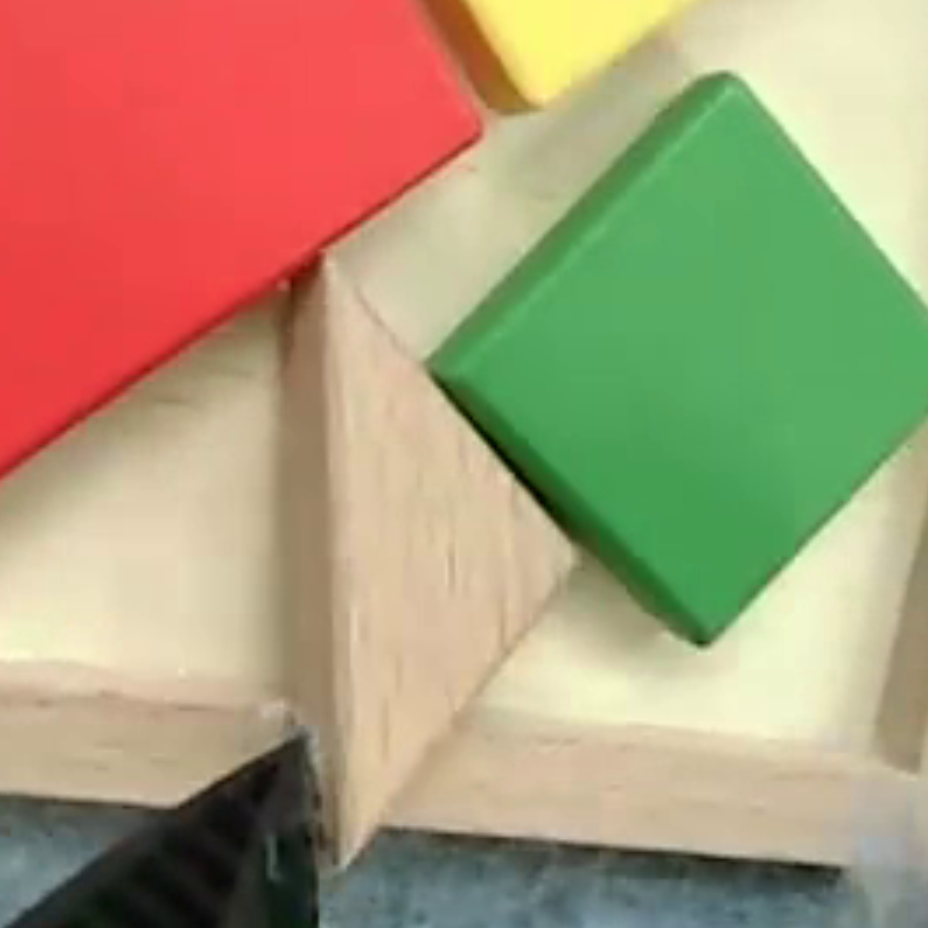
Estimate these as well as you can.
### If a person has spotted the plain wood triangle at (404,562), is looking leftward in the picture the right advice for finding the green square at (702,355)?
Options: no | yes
no

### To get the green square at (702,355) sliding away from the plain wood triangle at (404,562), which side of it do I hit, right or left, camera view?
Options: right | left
left

